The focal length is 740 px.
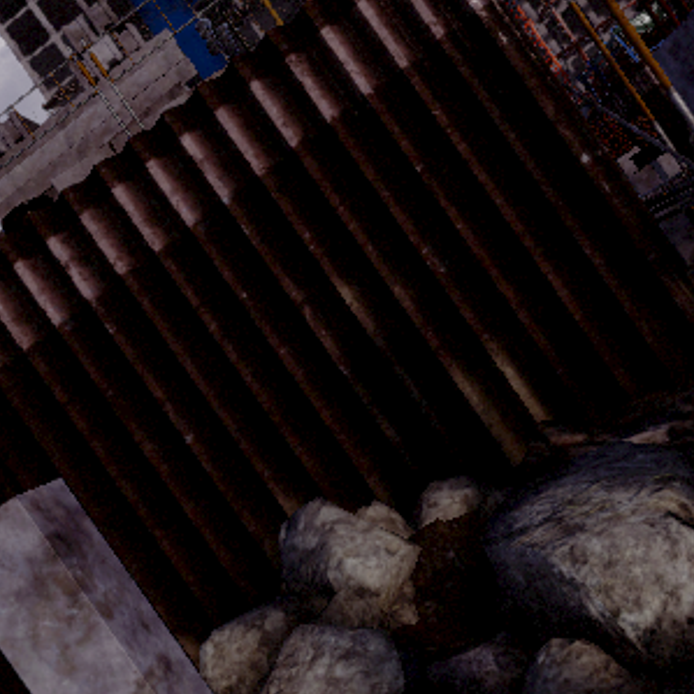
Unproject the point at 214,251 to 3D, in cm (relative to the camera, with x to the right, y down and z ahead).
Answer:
(-156, -108, 872)

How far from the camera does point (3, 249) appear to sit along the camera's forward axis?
29.0ft

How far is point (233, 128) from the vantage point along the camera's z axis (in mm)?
8719

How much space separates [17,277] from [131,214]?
62.9 inches

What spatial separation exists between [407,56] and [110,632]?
699cm

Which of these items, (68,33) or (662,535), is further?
(68,33)

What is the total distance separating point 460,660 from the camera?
5.57m

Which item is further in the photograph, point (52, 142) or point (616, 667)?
point (52, 142)

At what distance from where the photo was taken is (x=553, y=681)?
14.9 feet

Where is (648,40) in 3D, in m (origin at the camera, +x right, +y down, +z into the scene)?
(12.64, -12.75, 32.91)

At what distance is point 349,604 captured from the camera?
20.3 feet

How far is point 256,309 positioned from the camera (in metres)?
8.69

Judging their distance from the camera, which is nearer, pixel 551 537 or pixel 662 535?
pixel 662 535

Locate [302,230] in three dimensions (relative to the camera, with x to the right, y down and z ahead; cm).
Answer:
(-53, -130, 867)

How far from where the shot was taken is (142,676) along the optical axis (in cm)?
402

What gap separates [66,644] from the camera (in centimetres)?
404

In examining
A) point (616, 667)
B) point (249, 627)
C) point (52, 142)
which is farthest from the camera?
point (52, 142)

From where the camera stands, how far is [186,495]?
8.73 metres

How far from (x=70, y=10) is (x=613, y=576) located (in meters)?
87.2

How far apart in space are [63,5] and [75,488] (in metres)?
81.8

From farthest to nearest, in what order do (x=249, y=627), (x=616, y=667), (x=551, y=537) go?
(x=249, y=627) → (x=551, y=537) → (x=616, y=667)

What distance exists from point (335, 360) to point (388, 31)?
375 centimetres

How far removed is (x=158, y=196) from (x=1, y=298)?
2283 millimetres
